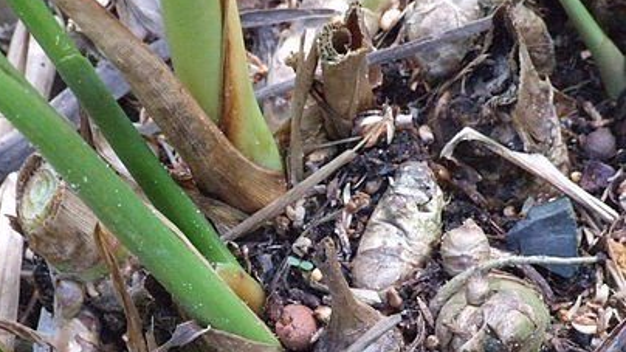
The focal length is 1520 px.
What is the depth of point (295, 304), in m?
0.433
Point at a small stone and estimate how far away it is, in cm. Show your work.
Location: (547, 234)
Endpoints: (526, 217), (575, 256)
Apparent span = √((575 − 526)² + (256 − 217)²) = 63 px
Actual span ≈ 1.8 cm
Distance = focal length × actual span ÷ apparent span = 1520 × 1.8 ÷ 63 = 43.4 cm
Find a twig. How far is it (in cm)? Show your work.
Location: (392, 55)
Endpoints: (259, 95), (488, 24)
Apparent span = √((488 − 259)² + (95 − 24)²) = 240 px
Actual span ≈ 7.1 cm
Distance = focal length × actual span ÷ apparent span = 1520 × 7.1 ÷ 240 = 45.0 cm
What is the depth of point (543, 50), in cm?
46.2
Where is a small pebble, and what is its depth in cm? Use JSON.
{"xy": [296, 327], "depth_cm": 42.6}
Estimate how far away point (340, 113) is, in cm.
44.9
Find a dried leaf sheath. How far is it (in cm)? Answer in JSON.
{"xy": [155, 90], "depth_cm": 39.5}
